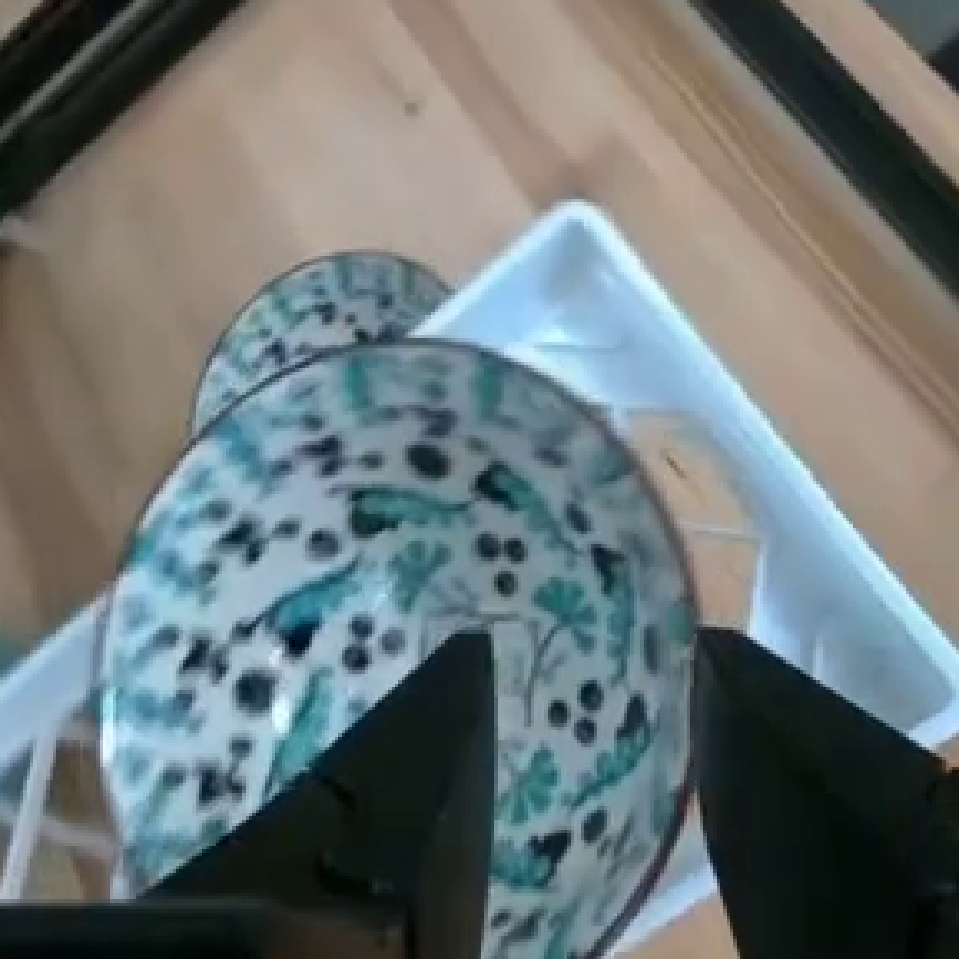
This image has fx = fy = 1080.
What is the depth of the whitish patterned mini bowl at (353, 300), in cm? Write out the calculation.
Physical span ≈ 8.8 cm
Edges: (204, 369), (424, 267)
Span in pixels = √((424 − 204)² + (369 − 267)²) = 242 px
Depth = focal length × physical span / span in pixels = 1080 × 8.8 / 242 = 39.3 cm
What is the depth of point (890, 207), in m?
0.371
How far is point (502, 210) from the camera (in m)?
0.436
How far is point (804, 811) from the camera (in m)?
0.073
